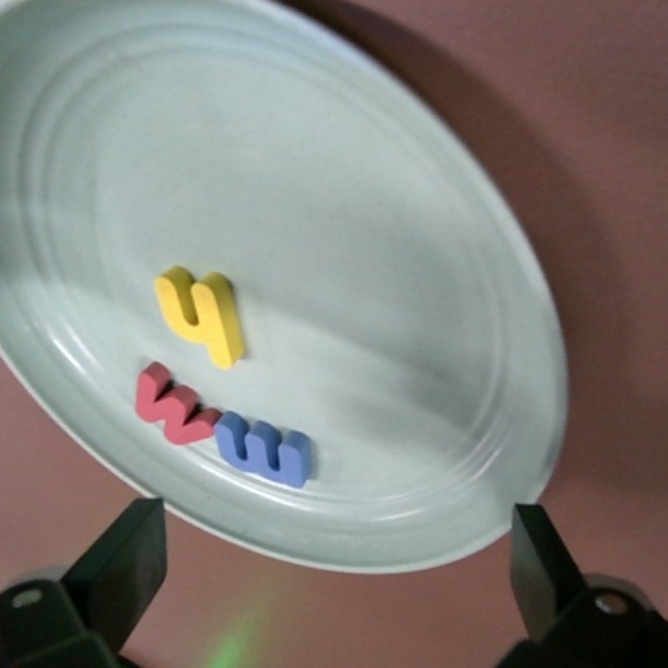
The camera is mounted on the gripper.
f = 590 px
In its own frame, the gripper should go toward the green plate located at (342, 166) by 0.002 m right and 0.099 m up.
